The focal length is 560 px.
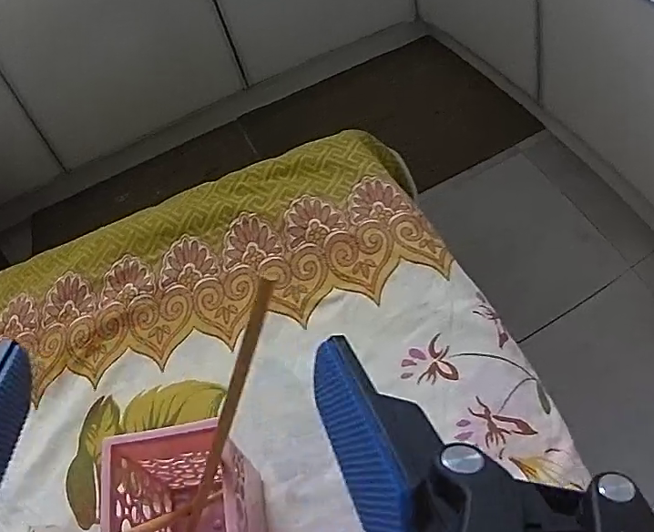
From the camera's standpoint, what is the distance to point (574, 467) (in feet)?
1.118

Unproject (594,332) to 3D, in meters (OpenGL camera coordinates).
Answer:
(0.381, -0.098, -0.724)

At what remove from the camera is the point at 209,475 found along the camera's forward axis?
0.944ft

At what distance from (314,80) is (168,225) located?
720mm

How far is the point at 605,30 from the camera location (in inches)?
24.84

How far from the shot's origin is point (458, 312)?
429 millimetres

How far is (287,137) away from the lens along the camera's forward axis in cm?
108.6

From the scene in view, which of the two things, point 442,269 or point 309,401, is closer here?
point 309,401

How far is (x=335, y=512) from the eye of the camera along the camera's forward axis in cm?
35.6

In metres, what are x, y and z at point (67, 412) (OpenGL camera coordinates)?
(-0.211, -0.128, -0.426)

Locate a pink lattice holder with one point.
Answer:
(184, 505)

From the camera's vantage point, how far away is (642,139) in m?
0.673

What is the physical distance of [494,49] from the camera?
0.926 metres

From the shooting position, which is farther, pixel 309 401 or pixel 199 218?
pixel 199 218

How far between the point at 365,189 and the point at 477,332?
0.588 feet

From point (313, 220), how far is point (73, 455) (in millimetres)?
288

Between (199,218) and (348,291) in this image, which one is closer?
(348,291)

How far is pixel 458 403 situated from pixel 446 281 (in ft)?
0.338
